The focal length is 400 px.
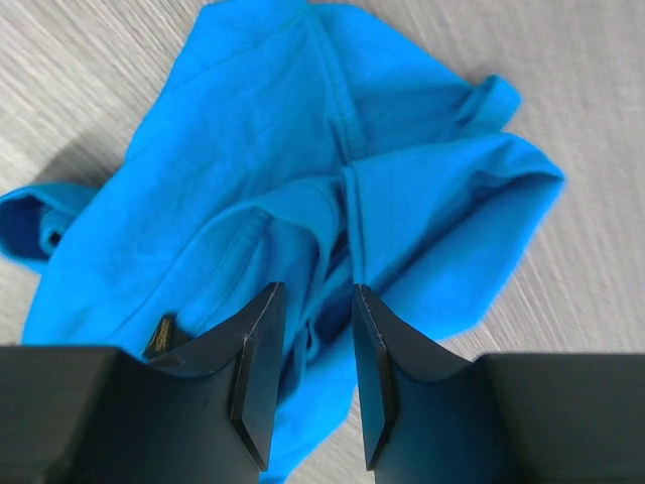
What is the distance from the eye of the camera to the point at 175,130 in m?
0.126

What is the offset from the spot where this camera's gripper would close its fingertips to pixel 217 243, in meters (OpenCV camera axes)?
(-0.035, -0.017, -0.011)

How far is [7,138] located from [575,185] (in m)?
0.277

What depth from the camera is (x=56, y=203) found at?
0.417 ft

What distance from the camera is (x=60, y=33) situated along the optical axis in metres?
0.135

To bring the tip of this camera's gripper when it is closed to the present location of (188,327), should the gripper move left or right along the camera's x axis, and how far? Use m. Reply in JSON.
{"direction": "left", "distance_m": 0.049}

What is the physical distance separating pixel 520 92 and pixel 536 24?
2.9 cm

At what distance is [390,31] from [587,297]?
0.780 feet

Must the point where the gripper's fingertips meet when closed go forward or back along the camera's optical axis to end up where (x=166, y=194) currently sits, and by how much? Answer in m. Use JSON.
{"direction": "back", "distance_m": 0.021}

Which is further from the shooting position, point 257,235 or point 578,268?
point 578,268

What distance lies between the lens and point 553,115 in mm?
202

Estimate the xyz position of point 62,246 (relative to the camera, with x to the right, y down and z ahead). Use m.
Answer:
(-0.083, 0.002, 0.125)

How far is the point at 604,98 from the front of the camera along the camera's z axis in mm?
205

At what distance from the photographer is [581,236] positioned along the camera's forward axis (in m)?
0.248

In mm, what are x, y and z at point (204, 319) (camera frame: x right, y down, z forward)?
(-45, 29, 149)

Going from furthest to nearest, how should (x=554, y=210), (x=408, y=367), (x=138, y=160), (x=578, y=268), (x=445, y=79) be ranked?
(x=578, y=268) → (x=554, y=210) → (x=445, y=79) → (x=138, y=160) → (x=408, y=367)

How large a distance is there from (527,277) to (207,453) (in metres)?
0.243

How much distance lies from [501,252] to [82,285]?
0.152 metres

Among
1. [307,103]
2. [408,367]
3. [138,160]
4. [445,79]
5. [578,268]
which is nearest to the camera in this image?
[408,367]

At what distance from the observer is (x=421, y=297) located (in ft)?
0.521

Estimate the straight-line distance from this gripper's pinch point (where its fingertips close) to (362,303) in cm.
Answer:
3.6

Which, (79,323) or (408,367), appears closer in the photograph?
(408,367)

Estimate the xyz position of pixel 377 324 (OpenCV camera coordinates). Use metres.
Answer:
(0.013, 0.021, 0.098)

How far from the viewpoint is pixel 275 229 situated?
0.472 feet

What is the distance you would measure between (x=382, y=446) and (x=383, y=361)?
17mm

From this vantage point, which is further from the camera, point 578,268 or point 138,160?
point 578,268

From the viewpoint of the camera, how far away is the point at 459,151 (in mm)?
150
